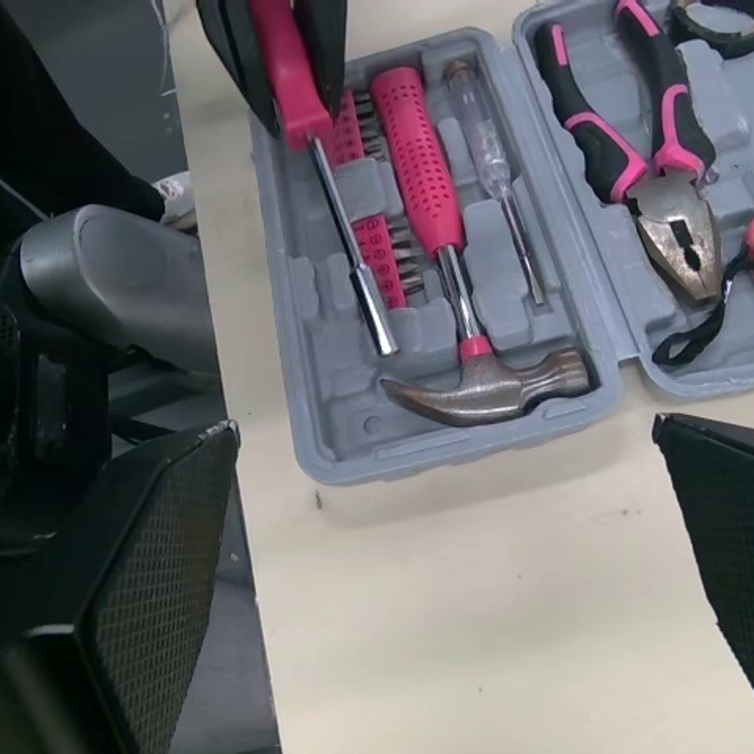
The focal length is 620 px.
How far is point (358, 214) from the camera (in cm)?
26.1
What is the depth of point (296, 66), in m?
0.230
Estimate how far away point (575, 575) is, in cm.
20.9
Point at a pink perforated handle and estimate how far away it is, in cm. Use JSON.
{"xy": [396, 90], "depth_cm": 28.5}
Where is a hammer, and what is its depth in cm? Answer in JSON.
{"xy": [495, 393], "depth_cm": 22.4}
